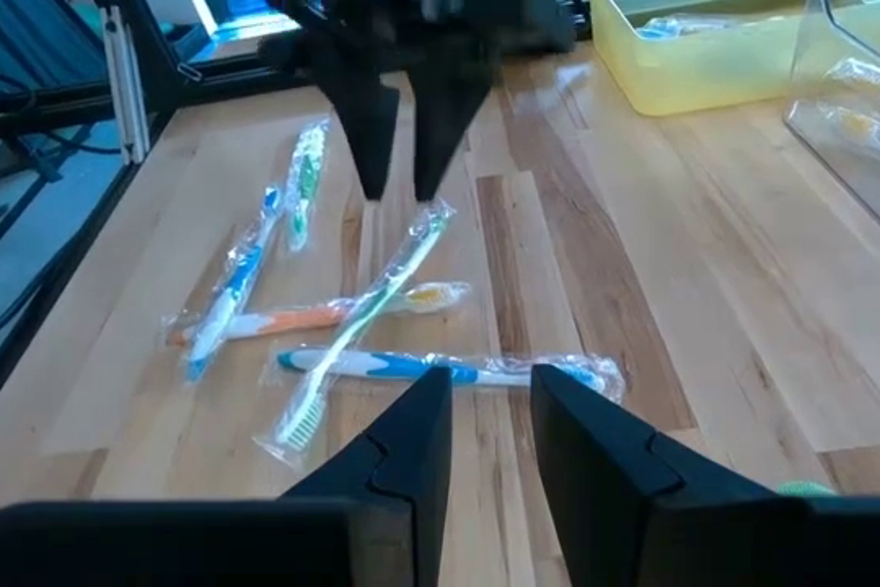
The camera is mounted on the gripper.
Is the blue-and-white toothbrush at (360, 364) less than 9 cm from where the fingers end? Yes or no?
no
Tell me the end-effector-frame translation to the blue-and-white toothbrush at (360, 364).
left 6.1 cm, down 8.5 cm, forward 16.7 cm
